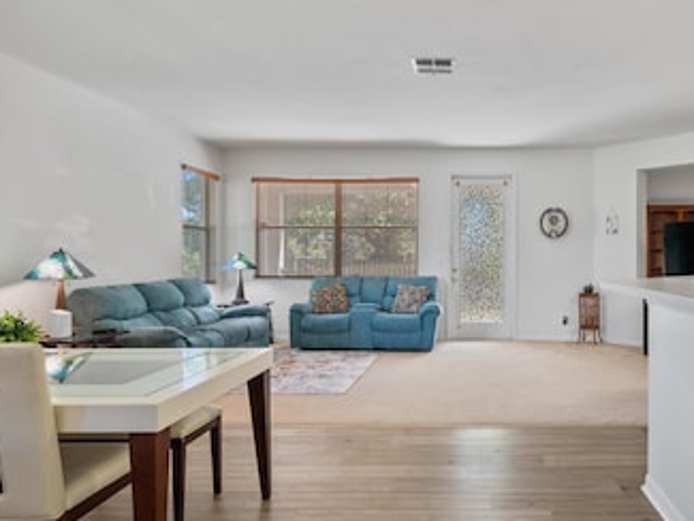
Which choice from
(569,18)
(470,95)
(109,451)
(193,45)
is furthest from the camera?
(470,95)

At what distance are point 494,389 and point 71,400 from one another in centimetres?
366

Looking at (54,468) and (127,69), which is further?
(127,69)

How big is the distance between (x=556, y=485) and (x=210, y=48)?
3.56 meters

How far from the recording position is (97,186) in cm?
588

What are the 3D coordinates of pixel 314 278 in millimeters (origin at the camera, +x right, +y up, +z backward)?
(-362, -249, -8336)

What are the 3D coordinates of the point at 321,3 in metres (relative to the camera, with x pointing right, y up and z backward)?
(-0.11, 1.43, -3.44)

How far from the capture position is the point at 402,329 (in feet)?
23.4

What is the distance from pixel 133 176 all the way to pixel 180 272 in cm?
138

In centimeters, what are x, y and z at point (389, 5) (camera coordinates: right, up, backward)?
(26, 143, -339)

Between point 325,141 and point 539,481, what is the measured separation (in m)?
5.54

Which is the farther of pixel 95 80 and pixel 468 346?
pixel 468 346

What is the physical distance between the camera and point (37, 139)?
515 cm

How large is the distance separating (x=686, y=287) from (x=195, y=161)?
21.5ft

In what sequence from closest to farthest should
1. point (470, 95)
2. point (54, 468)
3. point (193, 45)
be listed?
1. point (54, 468)
2. point (193, 45)
3. point (470, 95)

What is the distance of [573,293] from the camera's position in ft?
24.9

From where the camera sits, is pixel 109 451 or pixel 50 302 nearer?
pixel 109 451

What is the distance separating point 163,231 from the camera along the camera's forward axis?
7.07 metres

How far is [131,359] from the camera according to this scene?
270cm

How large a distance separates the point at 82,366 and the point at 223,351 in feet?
1.77

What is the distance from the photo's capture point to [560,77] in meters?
4.50

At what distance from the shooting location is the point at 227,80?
16.9 feet

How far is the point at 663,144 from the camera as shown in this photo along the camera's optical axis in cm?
665
